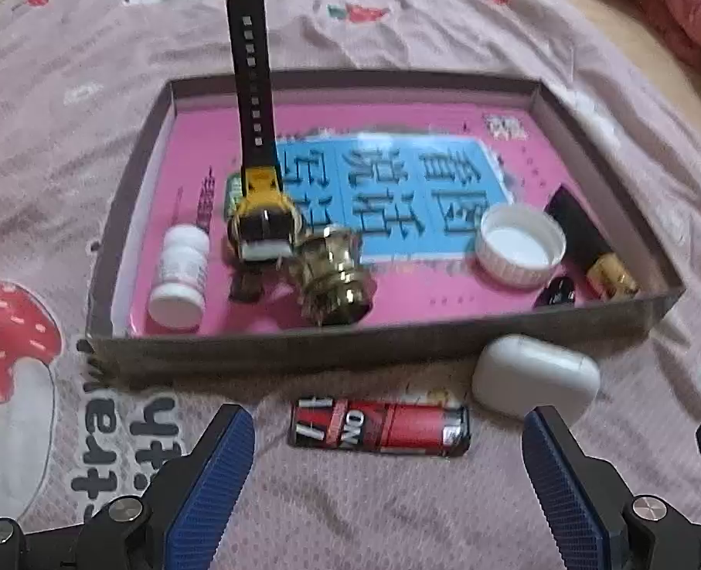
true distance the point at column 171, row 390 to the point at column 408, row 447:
11.1 centimeters
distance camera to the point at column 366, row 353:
21.2 centimeters
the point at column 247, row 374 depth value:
21.3 centimeters
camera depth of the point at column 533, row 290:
25.0 centimeters
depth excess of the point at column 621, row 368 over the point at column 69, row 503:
6.6 centimeters
